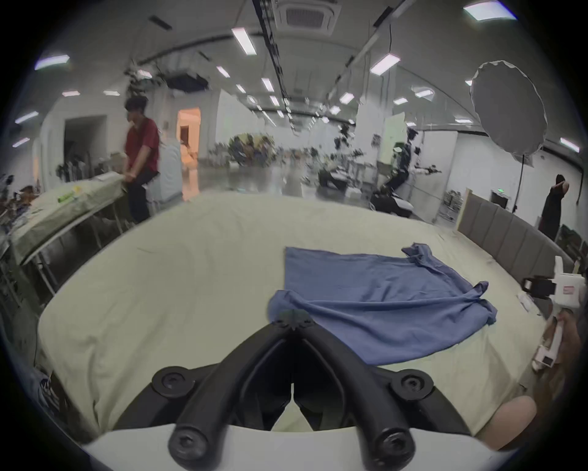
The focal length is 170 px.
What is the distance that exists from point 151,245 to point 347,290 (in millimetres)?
551

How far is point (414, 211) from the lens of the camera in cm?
300.5

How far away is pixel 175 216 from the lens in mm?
596

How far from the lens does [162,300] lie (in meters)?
0.26

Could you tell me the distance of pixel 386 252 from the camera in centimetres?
55.8

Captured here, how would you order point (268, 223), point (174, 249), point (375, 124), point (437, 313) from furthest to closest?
1. point (375, 124)
2. point (268, 223)
3. point (174, 249)
4. point (437, 313)

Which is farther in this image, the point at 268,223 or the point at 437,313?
the point at 268,223

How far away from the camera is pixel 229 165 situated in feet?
18.08

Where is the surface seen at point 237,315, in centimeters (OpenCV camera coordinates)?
(-9.9, 13.8, 27.5)

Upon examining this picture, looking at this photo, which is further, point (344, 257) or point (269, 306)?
point (344, 257)

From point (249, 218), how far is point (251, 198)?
29.1 centimetres

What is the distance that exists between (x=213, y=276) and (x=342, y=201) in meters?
3.09

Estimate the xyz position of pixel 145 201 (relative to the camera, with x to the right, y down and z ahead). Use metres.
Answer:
(-1.230, -0.293, 1.079)

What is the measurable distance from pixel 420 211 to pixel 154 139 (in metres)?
4.11

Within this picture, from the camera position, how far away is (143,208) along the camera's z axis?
107.3 cm

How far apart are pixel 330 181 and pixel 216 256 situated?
12.760 feet

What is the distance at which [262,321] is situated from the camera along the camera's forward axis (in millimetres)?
271

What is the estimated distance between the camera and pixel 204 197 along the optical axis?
84.8 centimetres

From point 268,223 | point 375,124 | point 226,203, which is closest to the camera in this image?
point 268,223

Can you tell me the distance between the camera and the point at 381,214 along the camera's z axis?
1.01 metres

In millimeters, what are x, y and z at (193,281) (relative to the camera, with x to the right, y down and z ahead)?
(-215, 97, 323)

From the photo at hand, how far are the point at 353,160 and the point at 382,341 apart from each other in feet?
13.12
